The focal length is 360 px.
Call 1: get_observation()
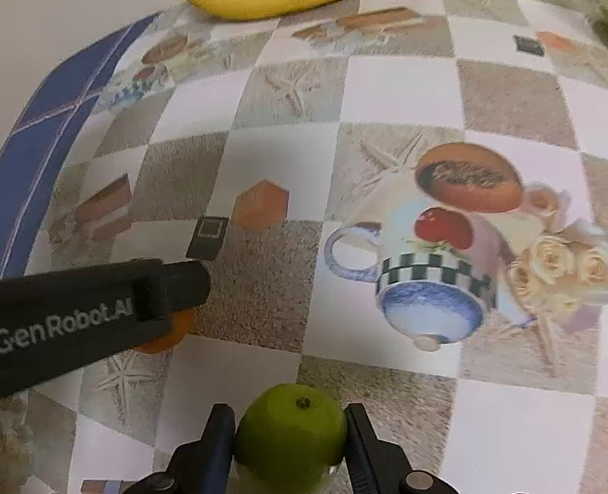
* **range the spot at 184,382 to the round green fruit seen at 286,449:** 9 centimeters
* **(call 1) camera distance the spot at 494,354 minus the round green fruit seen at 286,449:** 4 centimeters
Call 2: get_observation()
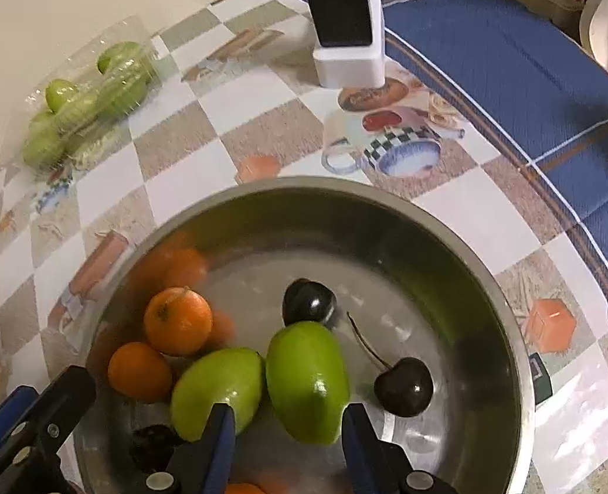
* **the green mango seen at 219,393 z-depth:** 15 centimeters
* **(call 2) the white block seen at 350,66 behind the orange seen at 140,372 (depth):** 7 centimeters
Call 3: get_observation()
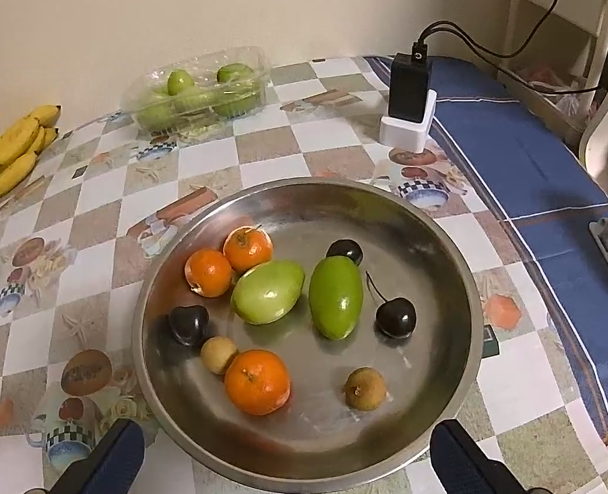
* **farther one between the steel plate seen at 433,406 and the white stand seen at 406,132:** The white stand
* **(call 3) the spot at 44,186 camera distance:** 41 centimeters
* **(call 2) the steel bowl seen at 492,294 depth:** 14 centimeters
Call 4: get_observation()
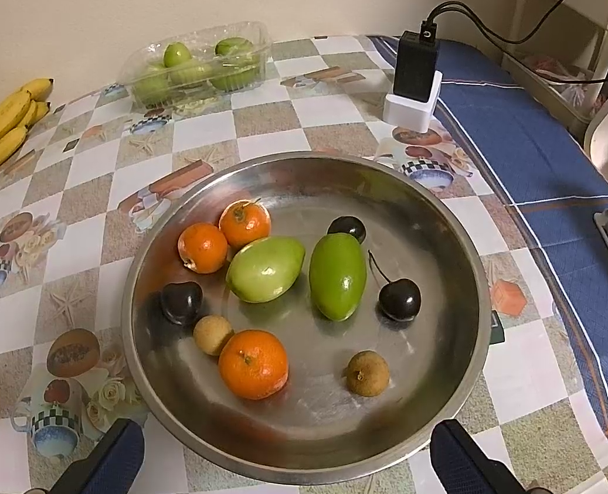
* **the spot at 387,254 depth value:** 26 centimeters
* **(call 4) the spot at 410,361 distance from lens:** 21 centimeters
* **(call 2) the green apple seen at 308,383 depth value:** 14 centimeters
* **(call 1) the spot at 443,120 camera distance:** 17 centimeters
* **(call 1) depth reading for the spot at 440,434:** 12 centimeters
